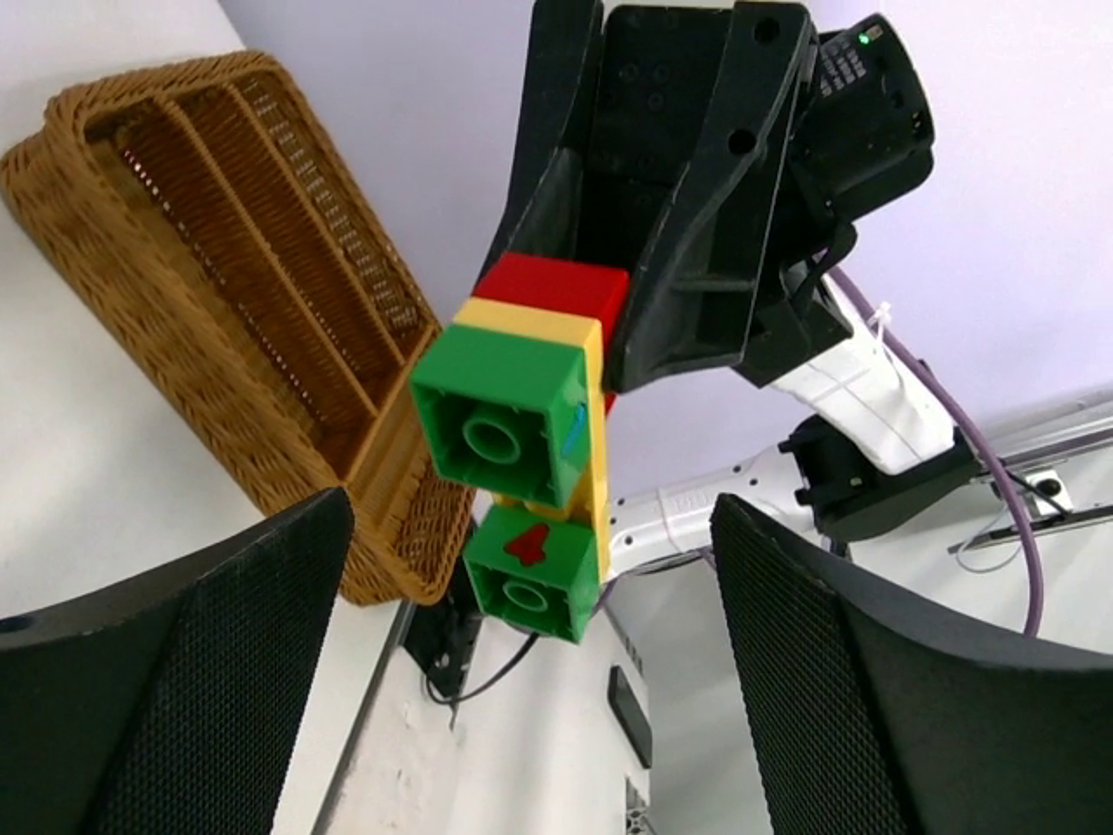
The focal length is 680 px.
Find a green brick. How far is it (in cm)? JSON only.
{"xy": [499, 399], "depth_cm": 12.6}
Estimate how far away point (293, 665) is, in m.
0.119
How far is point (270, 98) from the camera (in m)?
0.567
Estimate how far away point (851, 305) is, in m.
0.382
